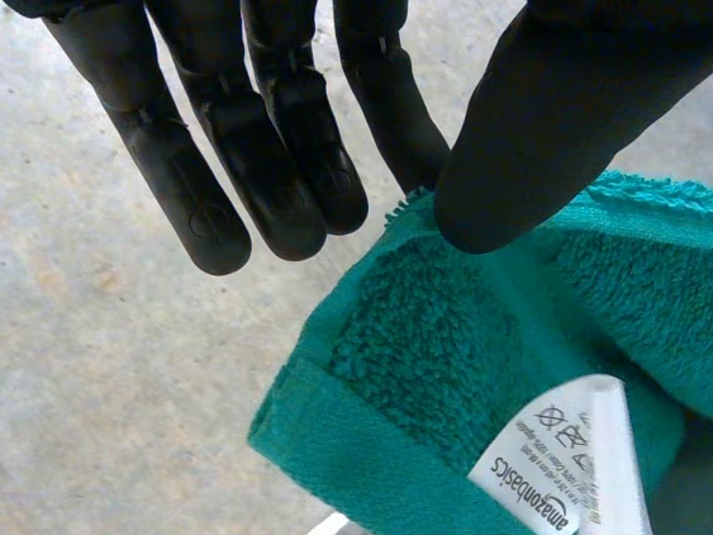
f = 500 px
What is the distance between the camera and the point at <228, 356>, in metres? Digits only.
0.633
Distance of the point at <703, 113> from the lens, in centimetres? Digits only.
91.5
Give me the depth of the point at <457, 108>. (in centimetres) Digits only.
78.1
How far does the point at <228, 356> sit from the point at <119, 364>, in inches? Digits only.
5.1
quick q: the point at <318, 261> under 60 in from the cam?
Yes
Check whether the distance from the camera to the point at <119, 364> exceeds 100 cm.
No
